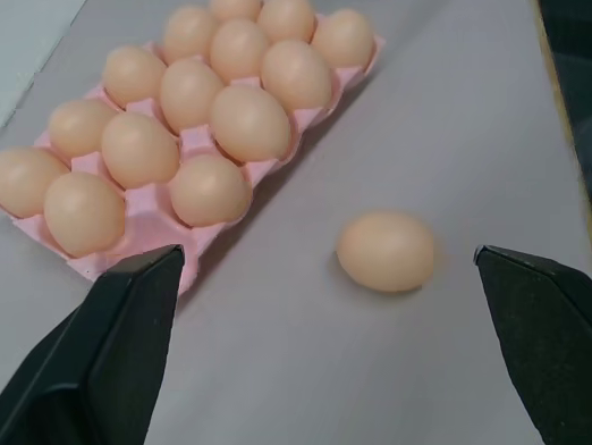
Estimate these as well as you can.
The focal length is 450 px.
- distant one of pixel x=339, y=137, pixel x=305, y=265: Pixel x=339, y=137
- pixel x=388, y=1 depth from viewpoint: 0.351 meters
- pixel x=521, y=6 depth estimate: 0.338 meters
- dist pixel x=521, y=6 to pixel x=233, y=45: 0.225 meters
